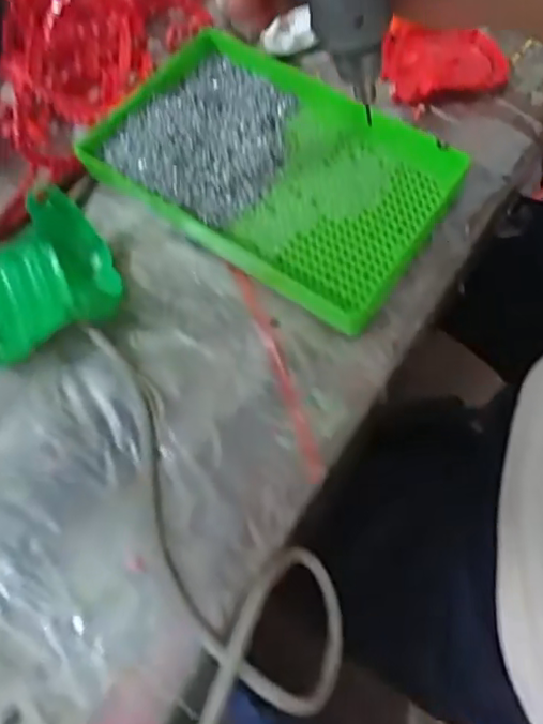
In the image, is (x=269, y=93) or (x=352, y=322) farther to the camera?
(x=269, y=93)

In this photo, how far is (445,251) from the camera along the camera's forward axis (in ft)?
1.508

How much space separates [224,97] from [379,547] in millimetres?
395

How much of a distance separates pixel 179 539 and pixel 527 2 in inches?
13.24

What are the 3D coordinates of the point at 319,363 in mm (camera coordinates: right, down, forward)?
(31, -3, 429)

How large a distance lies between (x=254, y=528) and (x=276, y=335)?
0.112 m

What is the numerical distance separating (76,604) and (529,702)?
27.5cm

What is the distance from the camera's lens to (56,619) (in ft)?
1.347

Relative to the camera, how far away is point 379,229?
44.1 centimetres

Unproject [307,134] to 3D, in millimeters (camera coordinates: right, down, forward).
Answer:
(26, -170, 471)

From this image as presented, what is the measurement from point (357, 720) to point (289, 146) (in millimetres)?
618

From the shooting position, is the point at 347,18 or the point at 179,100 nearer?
the point at 347,18

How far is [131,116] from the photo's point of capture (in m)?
0.483

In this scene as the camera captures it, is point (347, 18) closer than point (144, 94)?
Yes

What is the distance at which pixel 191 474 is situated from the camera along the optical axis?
0.423m

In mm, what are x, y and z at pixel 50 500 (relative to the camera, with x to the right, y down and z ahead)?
(-122, 71, 430)

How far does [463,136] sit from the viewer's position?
0.475 meters

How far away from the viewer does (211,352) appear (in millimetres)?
440

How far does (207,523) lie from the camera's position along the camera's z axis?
416 millimetres

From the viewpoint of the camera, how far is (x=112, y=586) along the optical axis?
0.411m

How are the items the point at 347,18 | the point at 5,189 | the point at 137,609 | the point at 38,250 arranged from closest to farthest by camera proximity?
the point at 347,18 → the point at 137,609 → the point at 38,250 → the point at 5,189

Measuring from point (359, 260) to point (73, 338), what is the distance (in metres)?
0.192

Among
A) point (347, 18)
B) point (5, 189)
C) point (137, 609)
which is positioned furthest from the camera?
point (5, 189)
